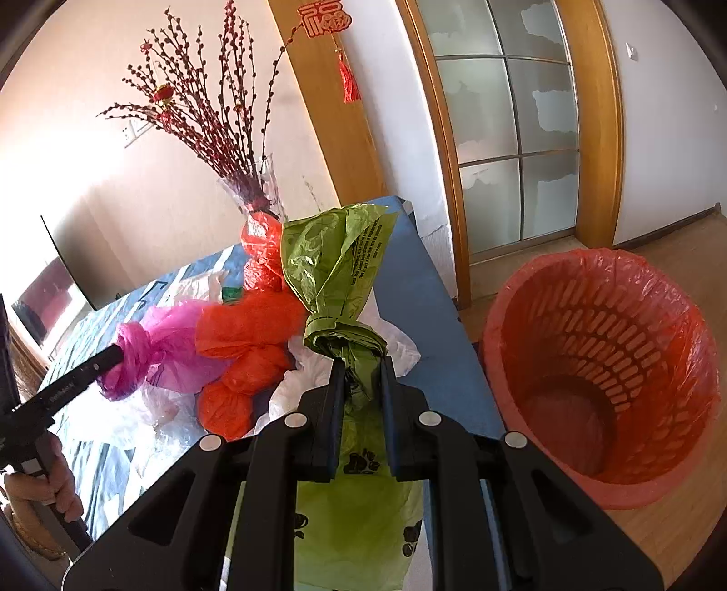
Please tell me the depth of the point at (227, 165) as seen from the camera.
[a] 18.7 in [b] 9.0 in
[a]
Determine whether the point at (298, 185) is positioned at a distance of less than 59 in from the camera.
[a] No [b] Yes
[b]
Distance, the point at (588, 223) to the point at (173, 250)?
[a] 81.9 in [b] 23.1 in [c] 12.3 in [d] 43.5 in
[a]
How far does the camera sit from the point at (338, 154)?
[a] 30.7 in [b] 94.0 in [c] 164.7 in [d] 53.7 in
[a]
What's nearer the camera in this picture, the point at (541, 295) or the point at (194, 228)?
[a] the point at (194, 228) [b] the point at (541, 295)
[b]
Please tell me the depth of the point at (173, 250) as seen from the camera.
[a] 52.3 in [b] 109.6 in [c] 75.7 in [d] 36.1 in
[d]
